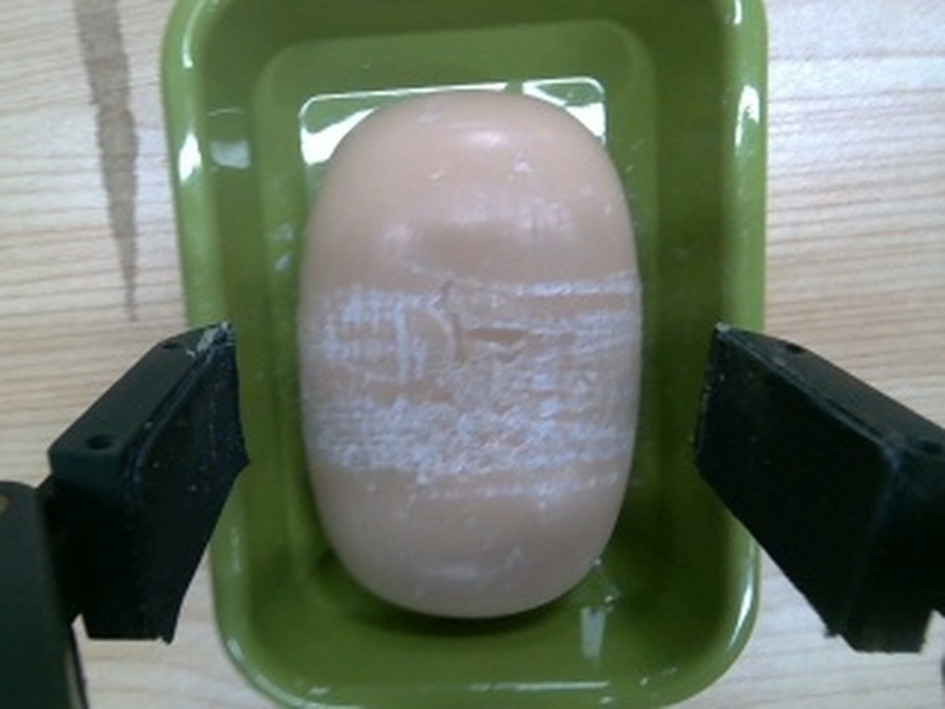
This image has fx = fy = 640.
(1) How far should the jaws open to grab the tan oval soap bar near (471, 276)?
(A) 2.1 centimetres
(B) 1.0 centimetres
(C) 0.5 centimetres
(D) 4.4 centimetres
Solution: D
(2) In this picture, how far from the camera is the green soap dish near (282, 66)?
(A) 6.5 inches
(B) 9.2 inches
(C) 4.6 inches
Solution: C
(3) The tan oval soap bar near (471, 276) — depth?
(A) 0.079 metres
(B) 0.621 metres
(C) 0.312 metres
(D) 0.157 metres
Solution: A
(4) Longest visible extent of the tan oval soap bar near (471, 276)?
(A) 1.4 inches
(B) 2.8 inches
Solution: B
